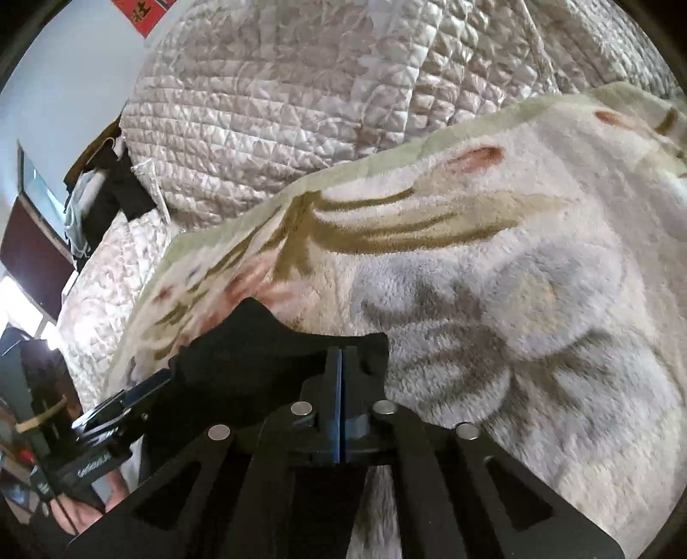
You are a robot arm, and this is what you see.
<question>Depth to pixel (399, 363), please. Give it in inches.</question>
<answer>Approx. 4.9 inches.</answer>
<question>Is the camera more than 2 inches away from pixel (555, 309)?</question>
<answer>Yes.</answer>
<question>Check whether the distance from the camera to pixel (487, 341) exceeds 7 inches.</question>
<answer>No.</answer>
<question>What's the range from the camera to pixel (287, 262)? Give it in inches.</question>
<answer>Approx. 9.8 inches.</answer>
